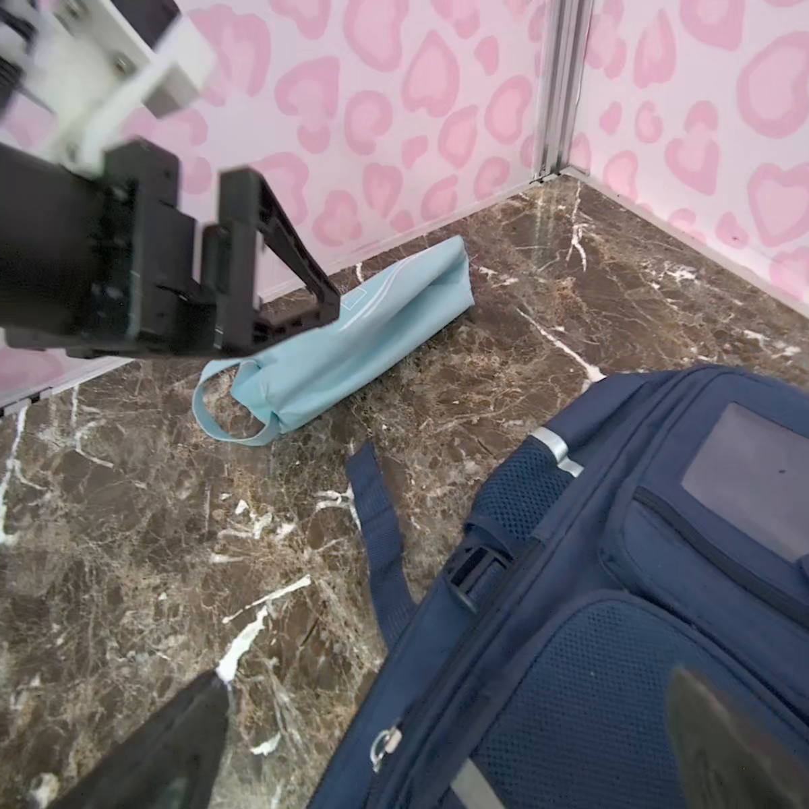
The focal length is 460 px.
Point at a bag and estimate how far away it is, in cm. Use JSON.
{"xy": [728, 585], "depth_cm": 21.6}
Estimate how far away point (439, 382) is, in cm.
38.8
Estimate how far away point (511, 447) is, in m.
0.347
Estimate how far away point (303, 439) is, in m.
0.360
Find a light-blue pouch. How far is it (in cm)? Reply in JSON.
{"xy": [296, 377], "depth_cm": 31.5}
